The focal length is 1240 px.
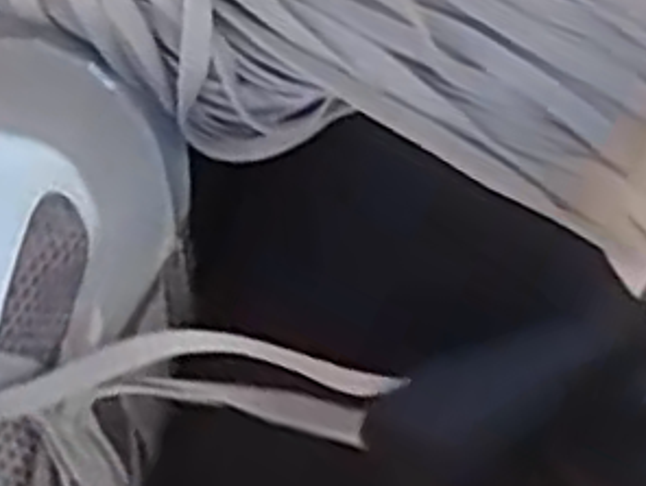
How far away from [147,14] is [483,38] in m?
0.094

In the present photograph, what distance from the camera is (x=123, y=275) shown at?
1.171 ft

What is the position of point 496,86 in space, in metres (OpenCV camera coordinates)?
(0.048, -0.044, 0.346)

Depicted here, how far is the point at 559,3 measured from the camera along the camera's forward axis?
34.6 centimetres

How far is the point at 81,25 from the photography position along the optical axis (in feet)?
1.126

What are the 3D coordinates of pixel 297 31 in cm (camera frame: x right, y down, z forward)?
(-0.7, -5.8, 33.8)

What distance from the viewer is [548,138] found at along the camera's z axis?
13.82 inches

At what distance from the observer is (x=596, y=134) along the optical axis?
0.354 m

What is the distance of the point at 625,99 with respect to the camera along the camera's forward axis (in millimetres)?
355

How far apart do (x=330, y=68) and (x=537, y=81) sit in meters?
0.058

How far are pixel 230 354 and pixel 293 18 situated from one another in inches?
3.62

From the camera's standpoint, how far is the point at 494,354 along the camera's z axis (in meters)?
0.278

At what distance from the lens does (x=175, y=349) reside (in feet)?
1.078

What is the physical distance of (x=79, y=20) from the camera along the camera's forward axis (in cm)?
34.3

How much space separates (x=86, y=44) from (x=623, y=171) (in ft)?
0.516

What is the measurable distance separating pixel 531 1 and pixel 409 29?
0.038m

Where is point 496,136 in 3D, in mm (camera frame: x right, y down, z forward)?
(48, -30, 349)
